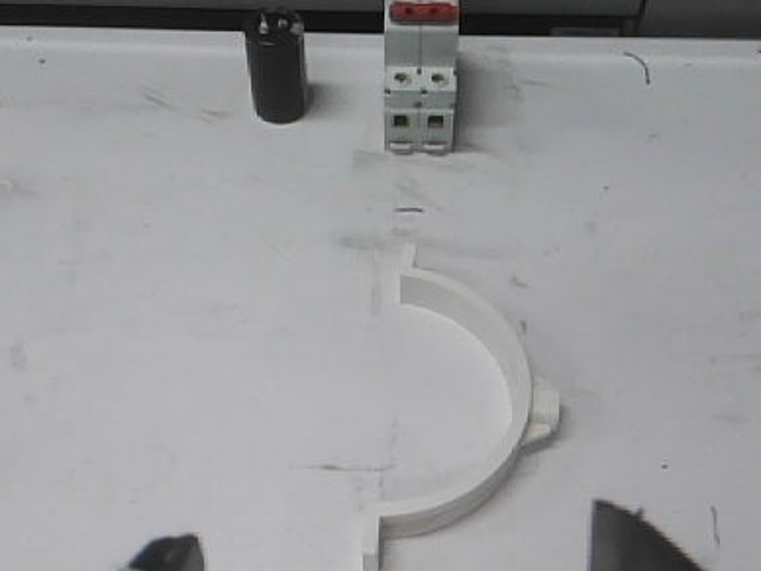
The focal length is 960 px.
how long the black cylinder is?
0.057 meters.
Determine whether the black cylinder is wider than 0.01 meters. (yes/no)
Yes.
